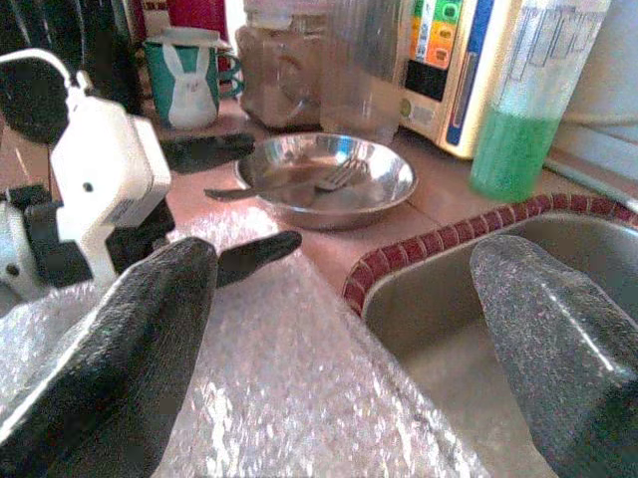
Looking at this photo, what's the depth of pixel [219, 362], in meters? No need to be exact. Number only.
0.20

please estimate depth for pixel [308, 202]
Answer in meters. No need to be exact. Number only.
0.36

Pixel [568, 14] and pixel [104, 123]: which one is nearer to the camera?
pixel [104, 123]

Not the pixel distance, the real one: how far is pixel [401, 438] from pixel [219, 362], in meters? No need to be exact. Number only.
0.09

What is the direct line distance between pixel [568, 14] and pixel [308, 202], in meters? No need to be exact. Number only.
0.24

